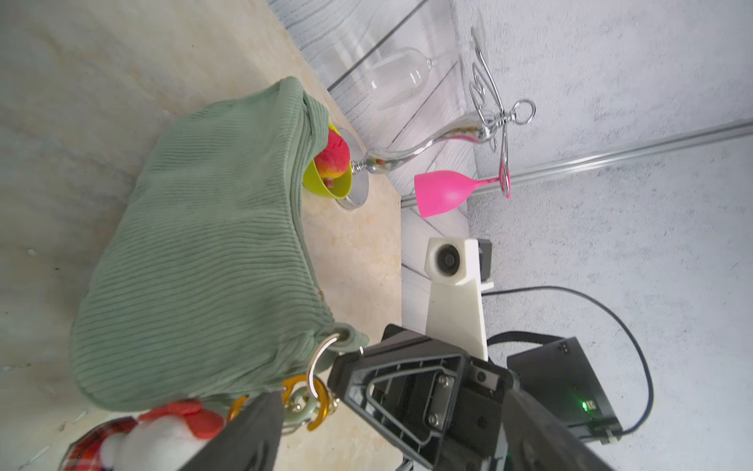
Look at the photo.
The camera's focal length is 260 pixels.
What distance along the pointing axis separates the jaws from the ribbed fabric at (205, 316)? Roughly is fine. Don't use digits. -> Five centimetres.
To grab the ribbed fabric, do I steer left or right? -> Left.
